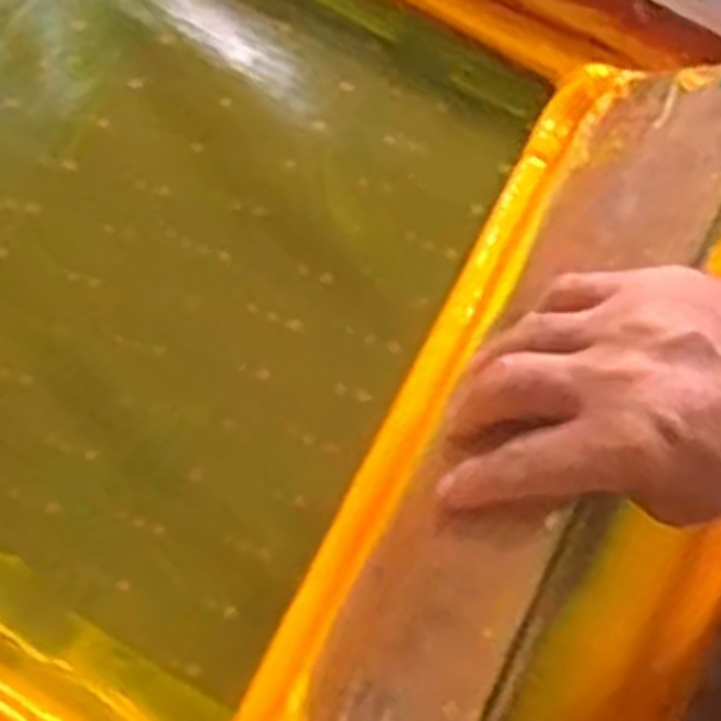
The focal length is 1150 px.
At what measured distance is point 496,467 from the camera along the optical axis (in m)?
0.447

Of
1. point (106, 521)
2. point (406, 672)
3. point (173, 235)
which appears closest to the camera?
point (406, 672)

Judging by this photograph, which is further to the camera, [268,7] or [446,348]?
[268,7]

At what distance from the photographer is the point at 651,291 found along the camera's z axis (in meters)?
0.447

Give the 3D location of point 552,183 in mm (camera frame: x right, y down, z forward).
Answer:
(96, -89, 574)

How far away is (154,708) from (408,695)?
0.130 m

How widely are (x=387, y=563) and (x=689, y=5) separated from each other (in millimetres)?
326

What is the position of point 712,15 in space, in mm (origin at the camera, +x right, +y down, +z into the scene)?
(179, -176, 581)

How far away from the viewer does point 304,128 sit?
0.600 metres

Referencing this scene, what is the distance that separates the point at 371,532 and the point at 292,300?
130mm

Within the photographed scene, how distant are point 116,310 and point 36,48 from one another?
165 millimetres

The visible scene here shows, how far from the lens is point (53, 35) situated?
63.2 cm

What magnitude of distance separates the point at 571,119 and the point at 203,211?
0.636 ft

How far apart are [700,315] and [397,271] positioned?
0.179m

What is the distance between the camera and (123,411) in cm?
54.8

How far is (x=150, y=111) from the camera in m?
0.609

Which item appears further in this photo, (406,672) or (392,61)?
(392,61)

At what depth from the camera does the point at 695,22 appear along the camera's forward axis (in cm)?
58.1

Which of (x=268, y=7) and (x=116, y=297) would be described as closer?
(x=116, y=297)

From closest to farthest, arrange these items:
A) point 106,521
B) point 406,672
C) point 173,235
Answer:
point 406,672
point 106,521
point 173,235

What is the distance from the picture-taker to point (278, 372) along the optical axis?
0.554 meters

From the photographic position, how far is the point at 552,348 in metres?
0.452

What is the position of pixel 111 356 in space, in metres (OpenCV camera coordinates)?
(-0.119, -0.002, 0.558)
